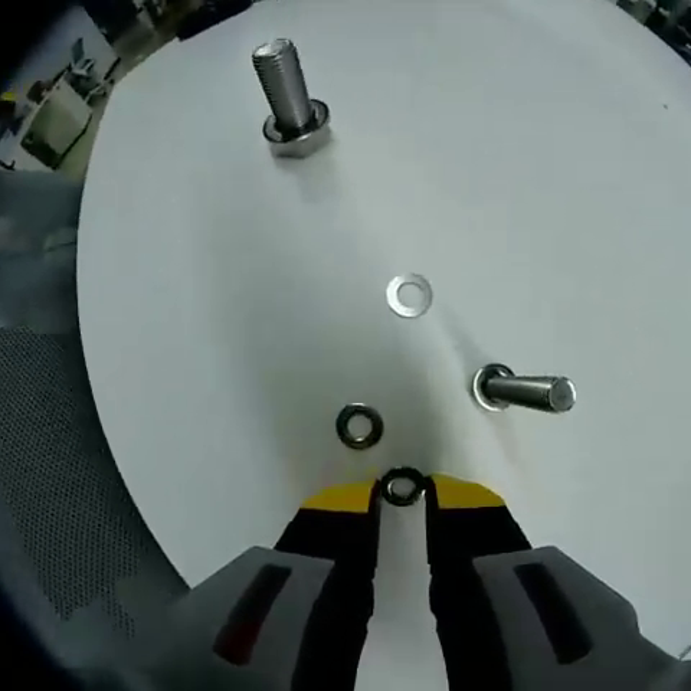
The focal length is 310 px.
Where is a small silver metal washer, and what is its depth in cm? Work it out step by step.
Location: (405, 310)
Endpoints: (386, 295), (432, 295)
Apparent size = 432 - 386 = 46 px
Real size ≈ 2.0 cm
Distance = focal length * real size / apparent size = 310 * 2.0 / 46 = 13.5 cm
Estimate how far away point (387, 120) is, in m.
0.14
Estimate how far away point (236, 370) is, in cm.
12.7
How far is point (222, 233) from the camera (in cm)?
13.4
